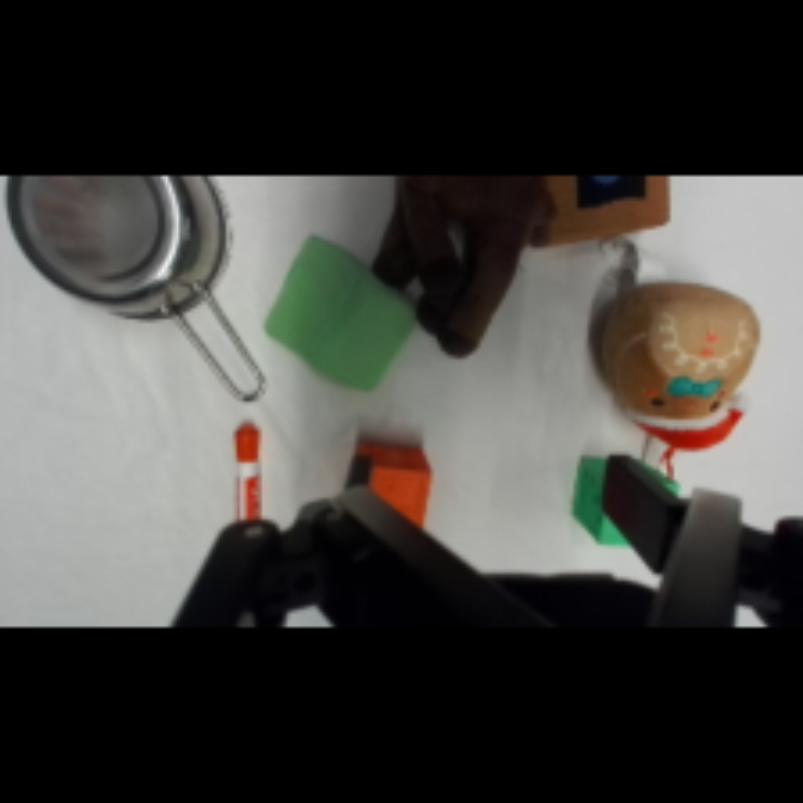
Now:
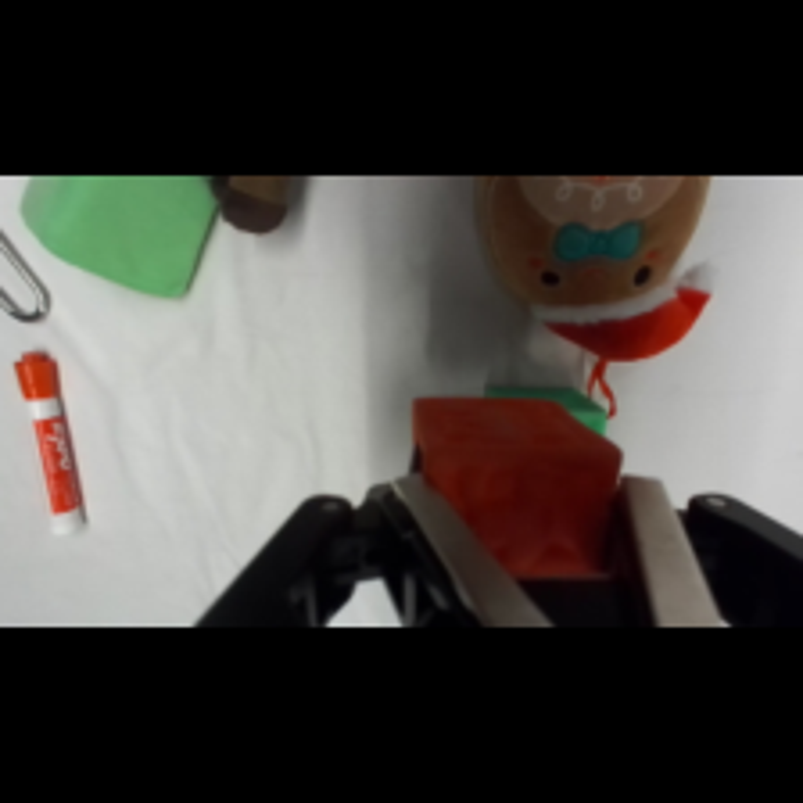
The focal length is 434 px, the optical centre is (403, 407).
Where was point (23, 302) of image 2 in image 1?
[242, 386]
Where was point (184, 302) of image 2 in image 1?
[370, 392]
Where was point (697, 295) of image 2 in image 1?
[736, 412]
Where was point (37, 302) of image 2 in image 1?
[257, 388]
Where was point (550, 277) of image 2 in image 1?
[657, 402]
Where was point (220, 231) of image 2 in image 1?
[407, 342]
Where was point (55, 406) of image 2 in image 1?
[257, 467]
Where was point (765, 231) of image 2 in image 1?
[763, 362]
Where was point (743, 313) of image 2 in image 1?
[748, 413]
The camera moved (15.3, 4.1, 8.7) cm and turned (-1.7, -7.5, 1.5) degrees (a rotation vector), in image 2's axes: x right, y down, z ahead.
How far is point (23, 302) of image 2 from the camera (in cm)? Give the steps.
Match in image 1: (242, 386)
Lens distortion: small
Without the rotation = (242, 386) rotated by (1.7, 7.5, -1.5) degrees = (303, 377)
Parallax in x = 303 - 23 = 280 px
Pixels from centre = 303 - 403 = -100 px
Depth = (focal length × move right - pixels from centre × move ahead) / parallax = (434 × 15.3 - (-100) × 8.7) / 280 = (6640.2 - (-870)) / 280 = 7510.2 / 280 = 26.8 cm
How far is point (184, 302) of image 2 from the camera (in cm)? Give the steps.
Match in image 1: (370, 392)
Lens distortion: small
Without the rotation = (370, 392) rotated by (1.7, 7.5, -1.5) degrees = (426, 379)
Parallax in x = 426 - 184 = 242 px
Pixels from centre = 426 - 403 = 23 px
Depth = (focal length × move right - pixels from centre × move ahead) / parallax = (434 × 15.3 - 23 × 8.7) / 242 = (6640.2 - 200.1) / 242 = 6440.1 / 242 = 26.6 cm
